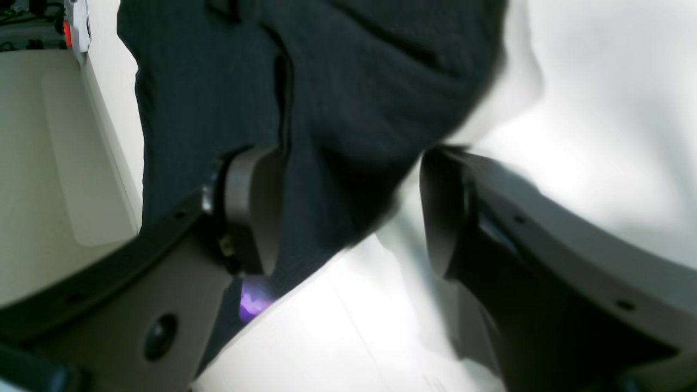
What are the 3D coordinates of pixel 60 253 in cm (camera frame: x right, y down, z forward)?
(-57.9, 11.4, 59.1)

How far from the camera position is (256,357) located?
0.911ft

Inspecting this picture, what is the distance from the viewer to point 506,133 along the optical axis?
0.087 m

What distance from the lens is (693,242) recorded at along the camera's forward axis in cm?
6.6

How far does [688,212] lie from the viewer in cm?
6.6

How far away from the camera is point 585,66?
7.3 centimetres

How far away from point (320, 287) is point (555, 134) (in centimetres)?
13.6

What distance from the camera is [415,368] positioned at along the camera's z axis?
5.46 inches

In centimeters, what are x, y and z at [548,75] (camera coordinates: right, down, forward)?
(5.3, -3.2, 7.9)

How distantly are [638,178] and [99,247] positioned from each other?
82.5cm

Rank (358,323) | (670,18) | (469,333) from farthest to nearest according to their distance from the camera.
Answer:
(358,323) → (469,333) → (670,18)

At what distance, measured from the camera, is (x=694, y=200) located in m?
0.064

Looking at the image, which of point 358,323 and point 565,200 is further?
point 358,323

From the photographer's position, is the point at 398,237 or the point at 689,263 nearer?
the point at 689,263

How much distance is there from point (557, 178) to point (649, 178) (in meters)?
0.018

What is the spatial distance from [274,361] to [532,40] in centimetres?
27.4

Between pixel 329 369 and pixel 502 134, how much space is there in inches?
7.01

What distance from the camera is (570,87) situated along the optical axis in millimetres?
76

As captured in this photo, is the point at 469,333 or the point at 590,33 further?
the point at 469,333

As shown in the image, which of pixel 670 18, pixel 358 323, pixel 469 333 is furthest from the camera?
pixel 358 323

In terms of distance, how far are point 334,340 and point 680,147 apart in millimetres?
173

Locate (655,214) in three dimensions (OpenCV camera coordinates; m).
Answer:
(0.072, 0.004, 0.069)

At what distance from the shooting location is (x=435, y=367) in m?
0.130
